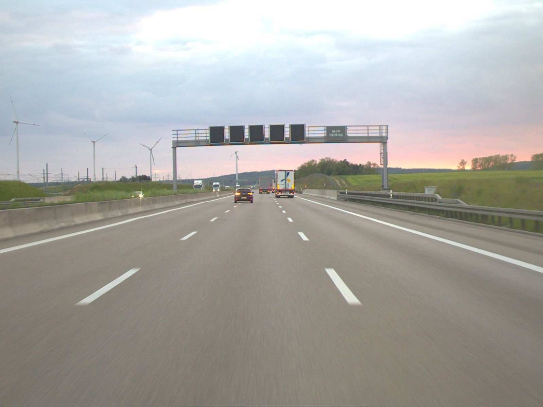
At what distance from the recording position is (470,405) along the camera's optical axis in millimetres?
8091

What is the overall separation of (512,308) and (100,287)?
20.3 feet

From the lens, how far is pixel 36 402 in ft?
26.7

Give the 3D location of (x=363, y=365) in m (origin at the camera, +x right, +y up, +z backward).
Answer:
(0.78, -1.36, -9.80)

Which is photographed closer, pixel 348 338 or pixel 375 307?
pixel 348 338

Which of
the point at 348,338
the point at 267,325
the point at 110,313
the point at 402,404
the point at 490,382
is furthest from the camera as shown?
the point at 110,313

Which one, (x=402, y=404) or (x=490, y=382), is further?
(x=490, y=382)

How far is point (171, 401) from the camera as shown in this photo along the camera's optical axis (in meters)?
8.15

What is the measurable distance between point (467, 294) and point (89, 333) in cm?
644

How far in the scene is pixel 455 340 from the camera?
453 inches

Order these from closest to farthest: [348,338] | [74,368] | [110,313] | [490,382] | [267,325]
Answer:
[490,382] → [74,368] → [348,338] → [267,325] → [110,313]

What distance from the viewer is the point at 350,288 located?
56.4 ft

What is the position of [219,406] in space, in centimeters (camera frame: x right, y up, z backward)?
(-36, -139, -801)

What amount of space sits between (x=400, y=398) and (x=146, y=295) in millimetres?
8169

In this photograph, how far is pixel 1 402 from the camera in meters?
8.12

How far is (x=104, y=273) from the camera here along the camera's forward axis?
19537 millimetres

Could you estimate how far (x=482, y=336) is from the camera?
1201 centimetres

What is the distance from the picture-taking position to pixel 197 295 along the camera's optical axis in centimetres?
1608

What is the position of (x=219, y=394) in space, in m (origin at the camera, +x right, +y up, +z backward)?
(-0.38, -1.38, -8.44)

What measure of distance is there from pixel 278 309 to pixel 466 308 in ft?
7.88

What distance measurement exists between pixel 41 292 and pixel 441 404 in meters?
9.25

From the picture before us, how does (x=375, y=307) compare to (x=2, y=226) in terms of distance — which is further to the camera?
(x=2, y=226)

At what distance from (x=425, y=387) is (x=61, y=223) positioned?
31.2 meters
